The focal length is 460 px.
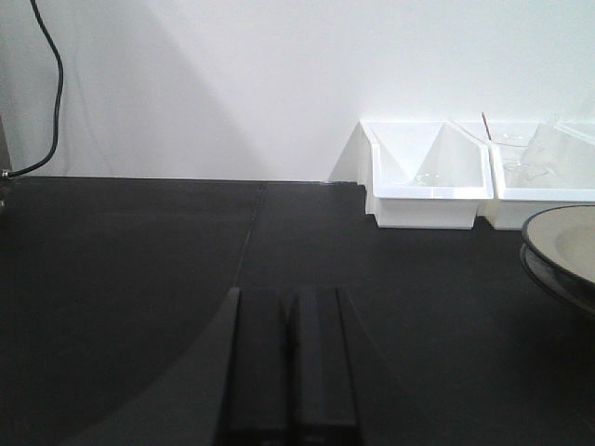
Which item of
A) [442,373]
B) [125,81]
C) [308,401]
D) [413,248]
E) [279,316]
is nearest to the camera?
[308,401]

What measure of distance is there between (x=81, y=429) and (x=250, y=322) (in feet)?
0.964

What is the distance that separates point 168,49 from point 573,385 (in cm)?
71.5

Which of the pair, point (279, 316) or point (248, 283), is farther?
point (248, 283)

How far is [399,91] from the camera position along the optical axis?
0.782m

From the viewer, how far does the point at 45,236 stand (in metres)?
0.627

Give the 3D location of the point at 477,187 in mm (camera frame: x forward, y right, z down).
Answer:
(617, 253, -24)

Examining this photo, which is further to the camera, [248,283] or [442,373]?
[248,283]

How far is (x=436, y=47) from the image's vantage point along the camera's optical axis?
2.475ft

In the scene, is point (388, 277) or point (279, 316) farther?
point (388, 277)

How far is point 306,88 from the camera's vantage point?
788 mm

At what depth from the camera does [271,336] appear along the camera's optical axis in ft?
0.310

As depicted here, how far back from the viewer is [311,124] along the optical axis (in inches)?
31.86

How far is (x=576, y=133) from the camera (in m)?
0.697

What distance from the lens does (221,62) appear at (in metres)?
0.779

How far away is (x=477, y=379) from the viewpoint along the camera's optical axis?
36.8cm

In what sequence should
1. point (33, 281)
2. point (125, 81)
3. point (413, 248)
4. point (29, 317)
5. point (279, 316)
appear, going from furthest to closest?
1. point (125, 81)
2. point (413, 248)
3. point (33, 281)
4. point (29, 317)
5. point (279, 316)

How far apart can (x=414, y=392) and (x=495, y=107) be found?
1.932 ft

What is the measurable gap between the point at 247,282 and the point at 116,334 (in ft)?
0.473

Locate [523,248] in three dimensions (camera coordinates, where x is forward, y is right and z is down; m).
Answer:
(0.447, 0.227, 0.042)

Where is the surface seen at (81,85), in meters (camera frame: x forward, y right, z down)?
(0.800, -0.359, -0.207)

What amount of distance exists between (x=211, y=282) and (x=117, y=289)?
0.100 m
